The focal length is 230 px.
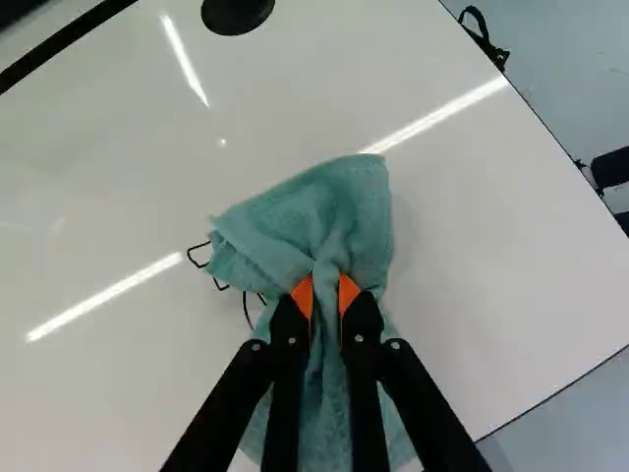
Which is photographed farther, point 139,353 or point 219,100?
point 219,100

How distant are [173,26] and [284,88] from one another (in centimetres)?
17.1

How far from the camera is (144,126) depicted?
0.258 metres

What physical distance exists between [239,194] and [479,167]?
23.5cm

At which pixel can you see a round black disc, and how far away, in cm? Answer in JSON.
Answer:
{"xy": [236, 13], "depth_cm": 26.9}

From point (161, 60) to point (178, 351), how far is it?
0.324m

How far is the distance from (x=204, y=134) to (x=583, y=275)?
15.30 inches

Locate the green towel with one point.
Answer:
(339, 210)

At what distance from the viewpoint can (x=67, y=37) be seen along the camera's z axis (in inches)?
11.39

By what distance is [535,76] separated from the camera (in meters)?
1.030

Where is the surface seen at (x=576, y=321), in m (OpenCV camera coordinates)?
(0.220, 0.066, 0.195)

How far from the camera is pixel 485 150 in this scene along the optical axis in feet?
0.731

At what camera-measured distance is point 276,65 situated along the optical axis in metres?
0.254

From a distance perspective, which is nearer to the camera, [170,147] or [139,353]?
[139,353]

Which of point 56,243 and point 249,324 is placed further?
point 56,243

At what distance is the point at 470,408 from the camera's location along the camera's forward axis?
19.2 cm

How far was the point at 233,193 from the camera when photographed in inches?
9.38

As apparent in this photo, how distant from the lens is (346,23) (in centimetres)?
25.5

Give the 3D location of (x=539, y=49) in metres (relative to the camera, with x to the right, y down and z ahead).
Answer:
(1.025, -0.920, 1.046)
